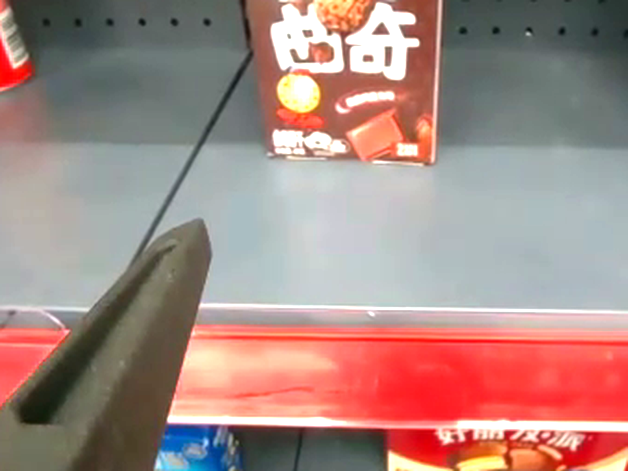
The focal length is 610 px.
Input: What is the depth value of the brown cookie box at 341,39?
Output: 303mm.
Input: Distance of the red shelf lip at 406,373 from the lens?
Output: 230mm.
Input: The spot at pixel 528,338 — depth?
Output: 218mm.
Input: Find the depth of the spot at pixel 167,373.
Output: 106mm.
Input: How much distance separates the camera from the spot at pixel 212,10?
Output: 479mm.
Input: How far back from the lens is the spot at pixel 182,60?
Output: 469mm.
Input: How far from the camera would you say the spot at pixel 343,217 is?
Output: 294mm.
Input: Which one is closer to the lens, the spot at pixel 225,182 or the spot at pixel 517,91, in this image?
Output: The spot at pixel 225,182.
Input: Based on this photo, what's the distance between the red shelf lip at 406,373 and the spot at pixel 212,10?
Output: 351mm.
